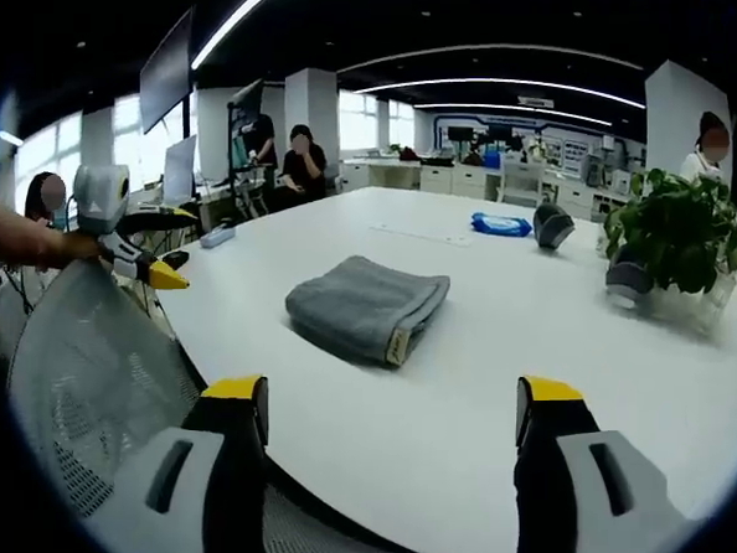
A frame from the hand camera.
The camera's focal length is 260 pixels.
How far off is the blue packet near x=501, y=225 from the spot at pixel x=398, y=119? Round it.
approx 637 centimeters
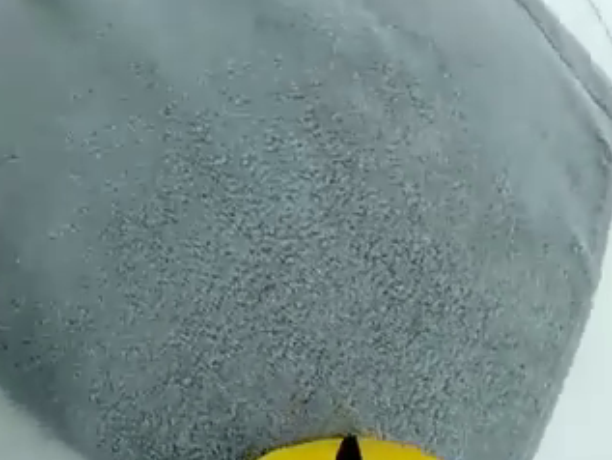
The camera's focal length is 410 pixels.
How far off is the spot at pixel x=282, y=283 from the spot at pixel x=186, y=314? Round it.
approx 3 centimeters
